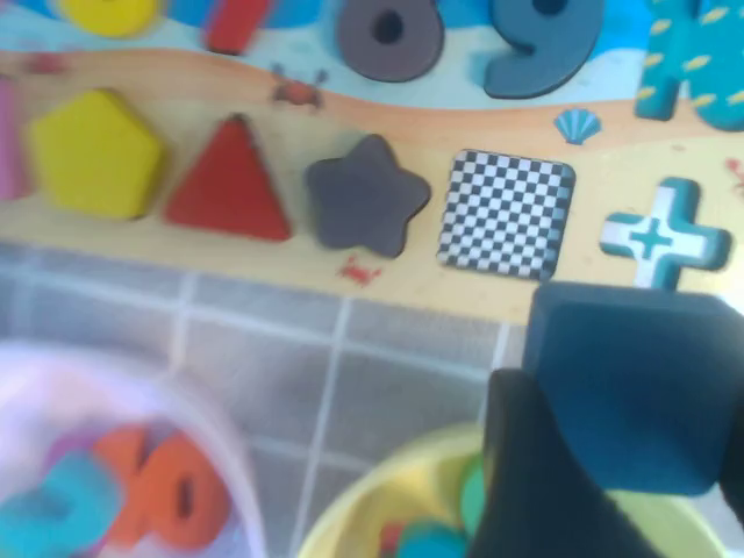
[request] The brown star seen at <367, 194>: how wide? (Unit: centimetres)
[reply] ~3.4 cm
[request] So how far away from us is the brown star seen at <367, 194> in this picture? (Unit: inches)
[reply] ~7.9 in
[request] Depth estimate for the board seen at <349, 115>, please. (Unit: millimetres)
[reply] ~201 mm
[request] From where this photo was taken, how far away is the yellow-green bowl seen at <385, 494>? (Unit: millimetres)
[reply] ~221 mm
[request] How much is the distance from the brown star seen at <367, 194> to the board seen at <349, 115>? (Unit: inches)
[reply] ~0.9 in
